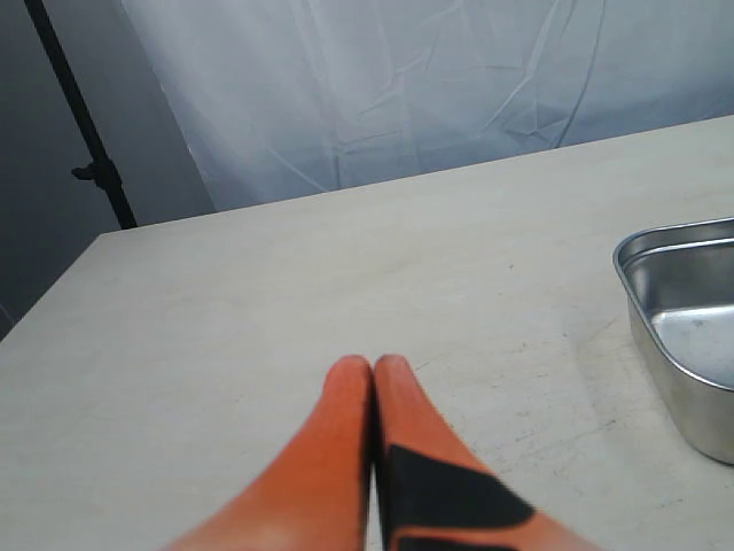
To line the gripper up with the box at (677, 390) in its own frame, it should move 15.9 cm to the right and 10.0 cm down.
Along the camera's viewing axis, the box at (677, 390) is 29.5 cm out.
